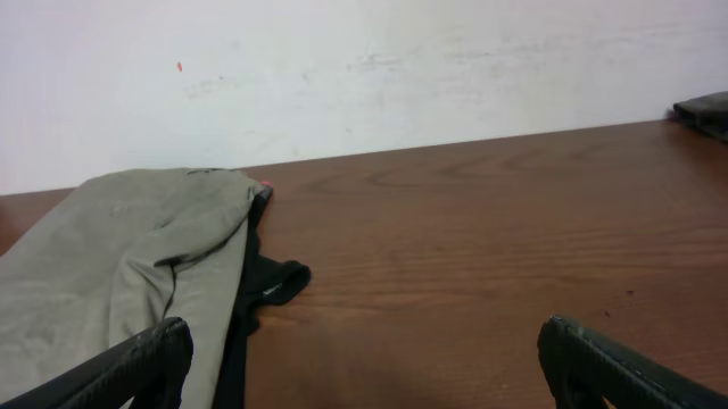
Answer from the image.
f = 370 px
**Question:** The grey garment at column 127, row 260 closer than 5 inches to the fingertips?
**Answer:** No.

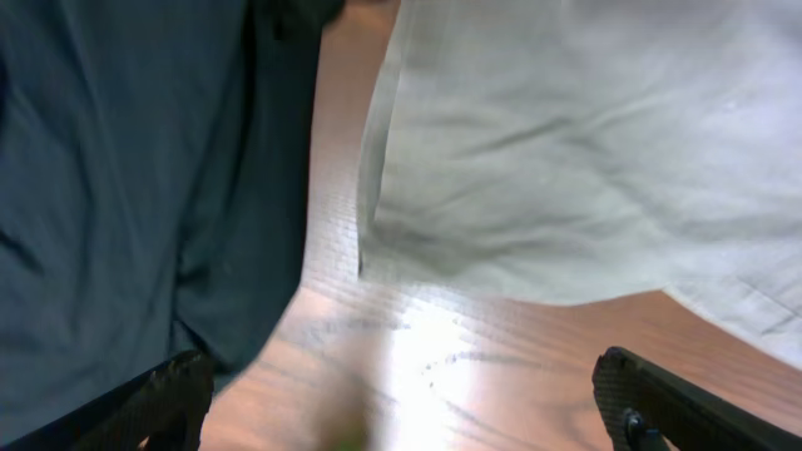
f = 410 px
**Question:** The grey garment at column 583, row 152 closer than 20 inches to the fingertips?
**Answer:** Yes.

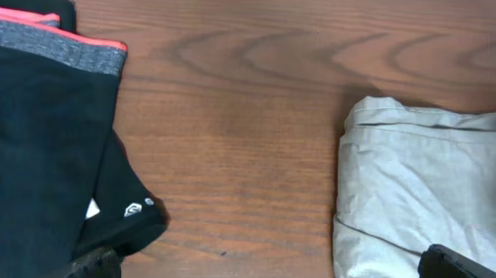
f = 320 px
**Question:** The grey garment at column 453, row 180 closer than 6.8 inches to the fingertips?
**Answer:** No.

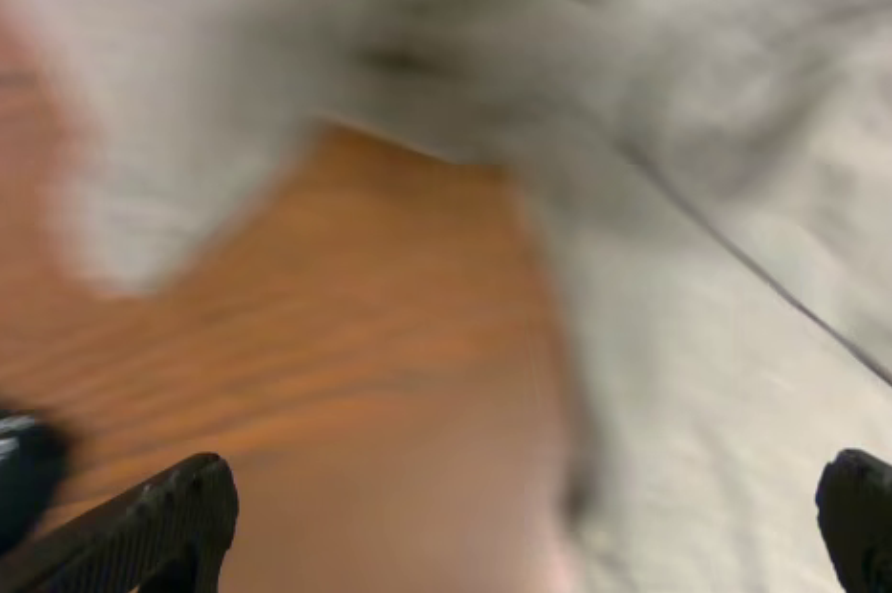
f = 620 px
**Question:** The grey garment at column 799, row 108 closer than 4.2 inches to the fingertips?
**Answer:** No.

